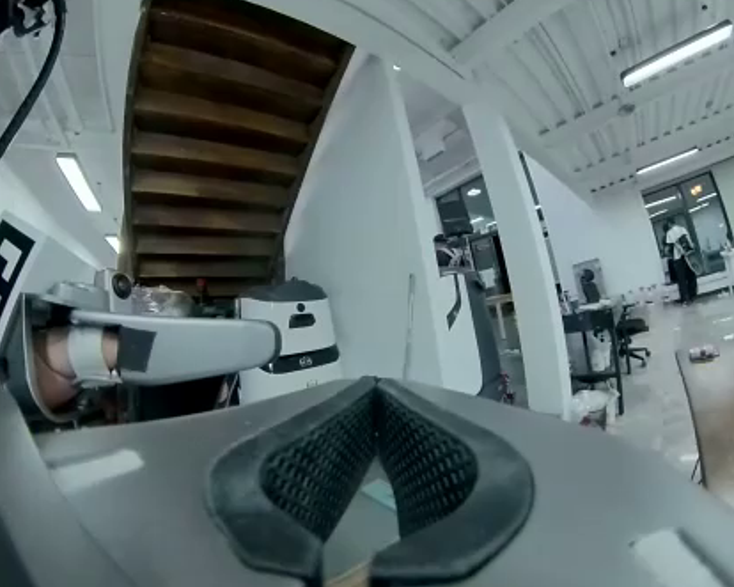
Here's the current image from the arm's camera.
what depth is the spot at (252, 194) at 185.3 cm
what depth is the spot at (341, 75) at 136.7 cm
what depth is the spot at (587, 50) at 122.1 cm
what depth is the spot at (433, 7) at 105.9 cm
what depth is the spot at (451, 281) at 162.1 cm
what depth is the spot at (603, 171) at 323.2 cm
